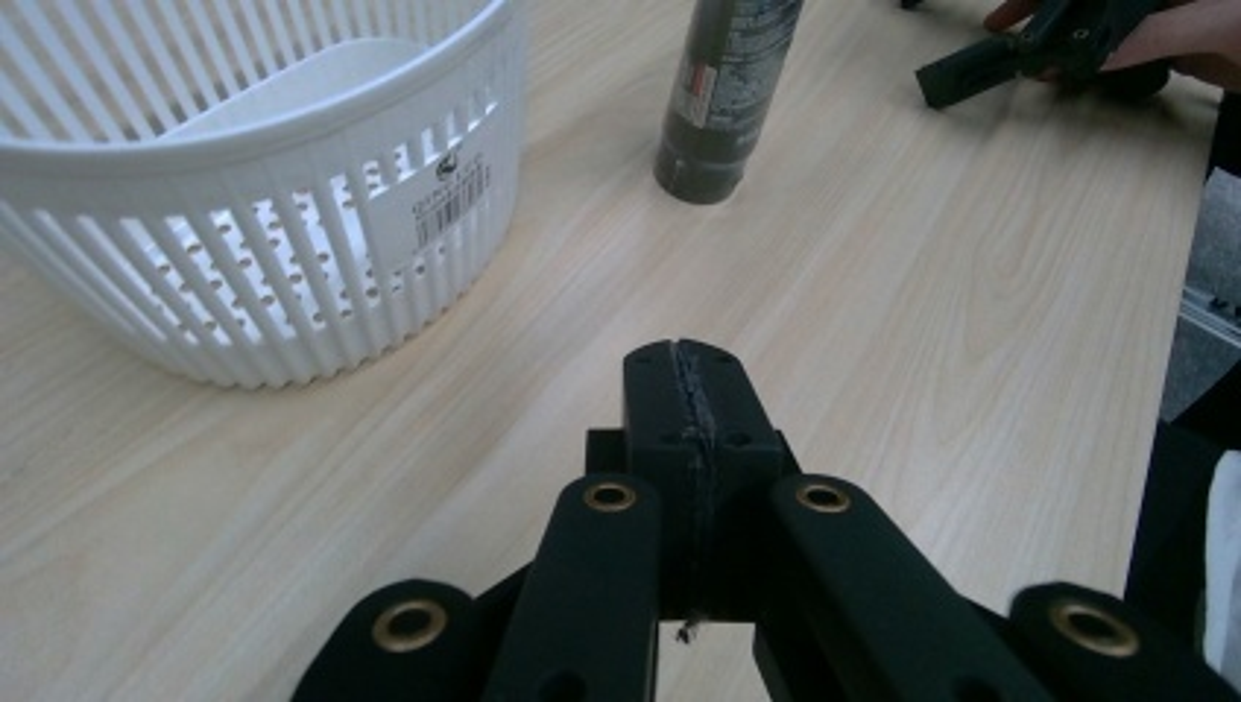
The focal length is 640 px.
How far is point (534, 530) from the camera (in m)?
0.19
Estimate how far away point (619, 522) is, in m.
0.07
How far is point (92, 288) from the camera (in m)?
0.15
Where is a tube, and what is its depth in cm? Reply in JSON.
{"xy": [724, 100], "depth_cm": 22.7}
